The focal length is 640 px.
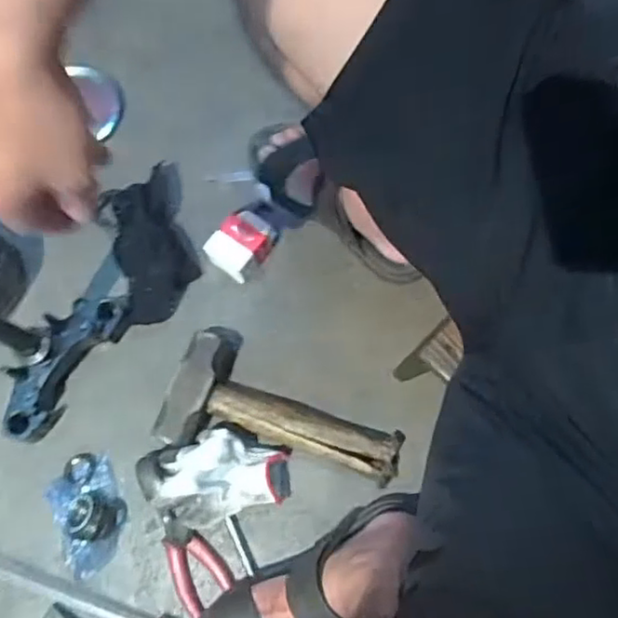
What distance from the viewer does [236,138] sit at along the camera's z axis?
2.906ft

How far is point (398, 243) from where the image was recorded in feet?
1.619

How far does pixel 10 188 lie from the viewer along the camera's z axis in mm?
324

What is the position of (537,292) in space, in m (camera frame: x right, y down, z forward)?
(0.158, -0.011, 0.435)

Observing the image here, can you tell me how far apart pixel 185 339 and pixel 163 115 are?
319mm

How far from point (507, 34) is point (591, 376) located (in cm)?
23.8

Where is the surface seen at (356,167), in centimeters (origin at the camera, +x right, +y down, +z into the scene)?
(3.6, -10.6, 47.4)

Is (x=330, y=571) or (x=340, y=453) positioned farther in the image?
(x=340, y=453)

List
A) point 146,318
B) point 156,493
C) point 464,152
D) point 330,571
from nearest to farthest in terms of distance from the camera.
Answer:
point 464,152 < point 330,571 < point 156,493 < point 146,318

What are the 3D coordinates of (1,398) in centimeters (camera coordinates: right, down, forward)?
(-35.6, 10.4, 74.6)

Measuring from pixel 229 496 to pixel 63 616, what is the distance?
21.9cm

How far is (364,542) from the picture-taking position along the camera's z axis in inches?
23.05

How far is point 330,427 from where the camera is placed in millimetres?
690

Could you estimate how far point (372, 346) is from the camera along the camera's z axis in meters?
0.741

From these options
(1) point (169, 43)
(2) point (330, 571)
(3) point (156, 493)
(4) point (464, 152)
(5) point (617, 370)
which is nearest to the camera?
(5) point (617, 370)

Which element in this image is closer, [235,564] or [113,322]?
[235,564]

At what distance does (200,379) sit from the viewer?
0.684 meters

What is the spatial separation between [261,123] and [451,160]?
0.486 metres

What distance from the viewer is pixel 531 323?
43.7 centimetres

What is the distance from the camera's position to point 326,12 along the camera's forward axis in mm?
376

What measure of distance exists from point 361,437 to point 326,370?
0.305 feet

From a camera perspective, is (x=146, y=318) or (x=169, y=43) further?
(x=169, y=43)

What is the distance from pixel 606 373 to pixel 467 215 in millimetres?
153
